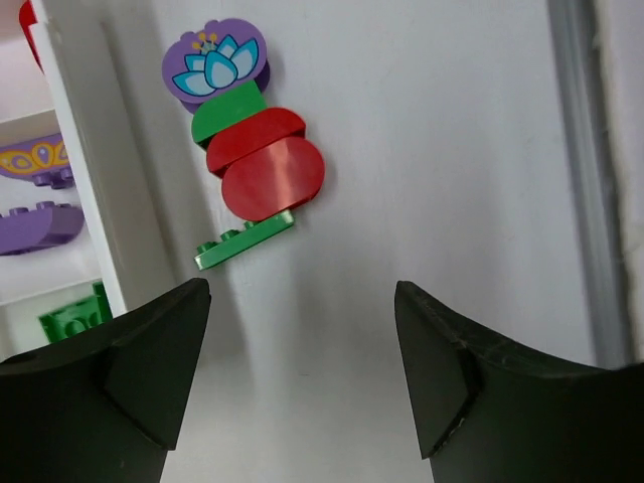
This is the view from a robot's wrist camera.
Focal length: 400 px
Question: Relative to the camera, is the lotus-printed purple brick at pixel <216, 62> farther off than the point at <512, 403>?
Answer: Yes

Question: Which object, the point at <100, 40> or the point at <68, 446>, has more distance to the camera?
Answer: The point at <100, 40>

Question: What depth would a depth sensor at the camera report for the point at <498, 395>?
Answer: 6.5 cm

